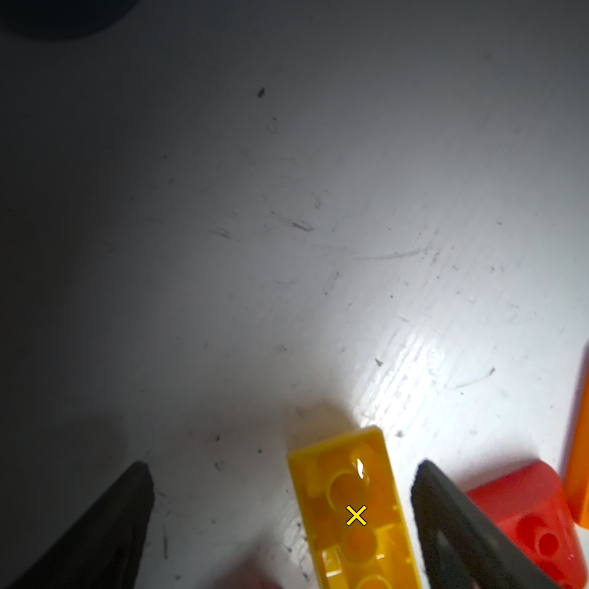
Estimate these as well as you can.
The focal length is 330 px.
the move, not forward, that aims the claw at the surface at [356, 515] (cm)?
Right: 2.5 cm, down: 2.2 cm.
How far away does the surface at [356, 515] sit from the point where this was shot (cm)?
10.8 cm.
